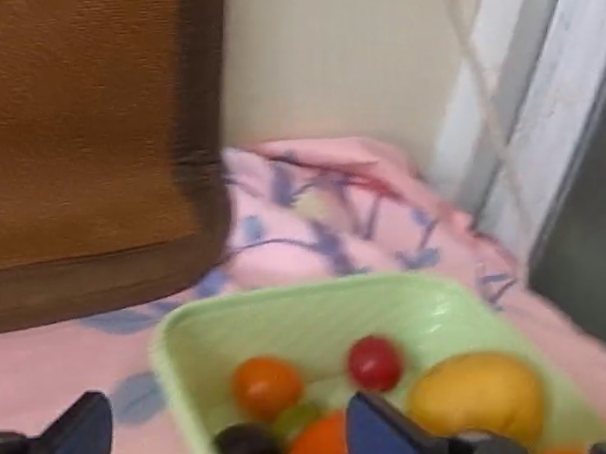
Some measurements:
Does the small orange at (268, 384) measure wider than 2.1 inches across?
no
